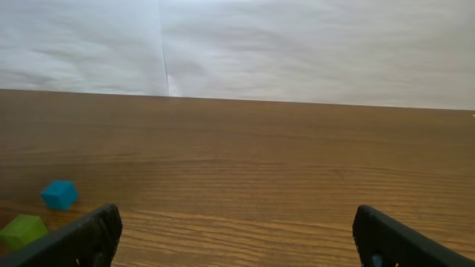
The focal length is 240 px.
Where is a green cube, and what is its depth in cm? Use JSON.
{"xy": [21, 230], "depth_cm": 25.8}
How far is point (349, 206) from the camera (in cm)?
33.0
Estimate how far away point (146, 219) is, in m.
0.31
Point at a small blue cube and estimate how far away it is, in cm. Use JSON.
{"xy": [60, 194], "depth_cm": 30.7}
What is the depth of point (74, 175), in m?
0.38
